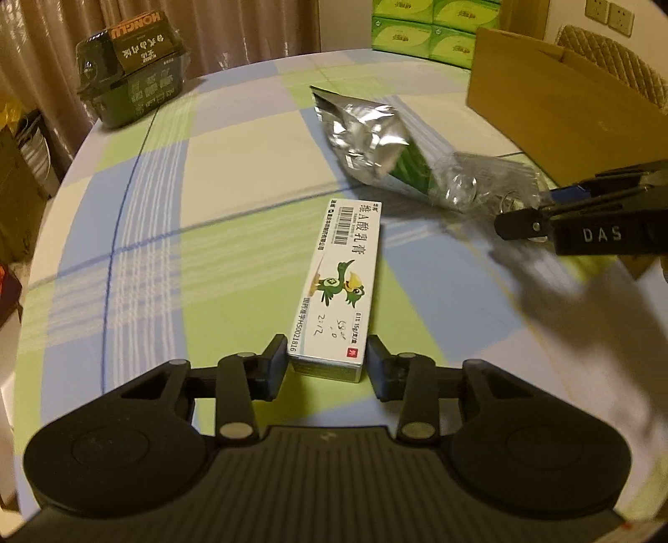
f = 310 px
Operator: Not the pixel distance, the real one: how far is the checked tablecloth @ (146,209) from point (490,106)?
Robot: Looks like 43 cm.
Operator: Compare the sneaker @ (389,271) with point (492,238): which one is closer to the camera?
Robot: No sneaker in view, so I can't say.
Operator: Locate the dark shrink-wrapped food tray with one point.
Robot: (134,71)
